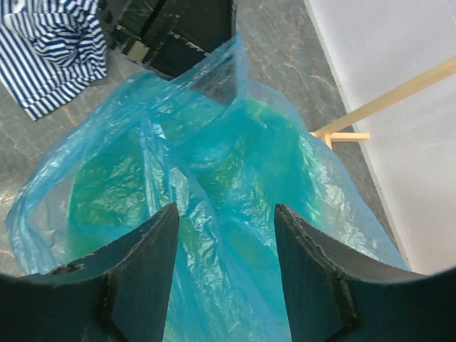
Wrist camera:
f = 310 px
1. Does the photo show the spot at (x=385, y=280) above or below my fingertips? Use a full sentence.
The spot at (x=385, y=280) appears below the fingertips in the photo.
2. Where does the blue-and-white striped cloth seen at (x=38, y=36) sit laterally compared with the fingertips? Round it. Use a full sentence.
Laterally, the blue-and-white striped cloth seen at (x=38, y=36) lies away from the gripper tips by 26 cm to the left.
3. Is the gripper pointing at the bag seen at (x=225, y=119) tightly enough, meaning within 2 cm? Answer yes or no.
no
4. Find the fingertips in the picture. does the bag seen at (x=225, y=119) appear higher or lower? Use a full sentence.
The bag seen at (x=225, y=119) is higher in the picture.
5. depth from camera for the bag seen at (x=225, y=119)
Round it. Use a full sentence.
The bag seen at (x=225, y=119) is at a depth of 24 cm.
